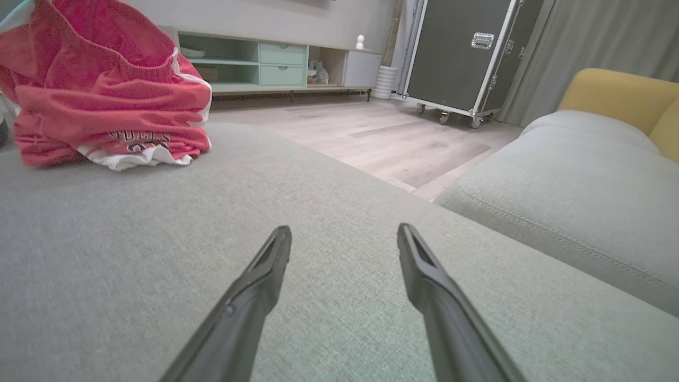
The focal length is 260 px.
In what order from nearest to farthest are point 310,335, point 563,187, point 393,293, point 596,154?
point 310,335, point 393,293, point 563,187, point 596,154

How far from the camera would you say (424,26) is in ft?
7.386

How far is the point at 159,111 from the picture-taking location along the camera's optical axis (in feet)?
1.006

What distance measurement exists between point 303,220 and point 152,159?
0.644 feet

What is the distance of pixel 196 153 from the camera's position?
1.082 ft

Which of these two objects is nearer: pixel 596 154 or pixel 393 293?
pixel 393 293

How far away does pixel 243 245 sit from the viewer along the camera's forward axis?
203 millimetres

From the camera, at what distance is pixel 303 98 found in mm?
2659

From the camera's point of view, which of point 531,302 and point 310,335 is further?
point 531,302

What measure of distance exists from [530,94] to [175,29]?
3306 millimetres

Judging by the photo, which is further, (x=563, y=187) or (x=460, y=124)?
(x=460, y=124)

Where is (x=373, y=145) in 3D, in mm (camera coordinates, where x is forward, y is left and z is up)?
(1695, -218, 431)

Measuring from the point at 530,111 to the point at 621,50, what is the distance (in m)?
0.864

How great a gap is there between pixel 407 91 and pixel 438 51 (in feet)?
1.360

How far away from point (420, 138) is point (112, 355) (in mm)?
2080

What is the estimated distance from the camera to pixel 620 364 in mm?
152

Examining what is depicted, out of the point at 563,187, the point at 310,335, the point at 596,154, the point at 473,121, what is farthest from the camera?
the point at 473,121

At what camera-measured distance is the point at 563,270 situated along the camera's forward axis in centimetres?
22.8

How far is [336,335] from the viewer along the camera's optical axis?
0.491ft

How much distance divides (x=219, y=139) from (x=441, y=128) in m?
2.293

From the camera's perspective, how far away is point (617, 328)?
0.178 meters

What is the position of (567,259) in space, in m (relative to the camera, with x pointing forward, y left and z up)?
(0.372, -0.332, -0.068)

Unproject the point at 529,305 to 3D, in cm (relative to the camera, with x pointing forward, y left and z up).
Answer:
(18.6, -13.7, -6.8)
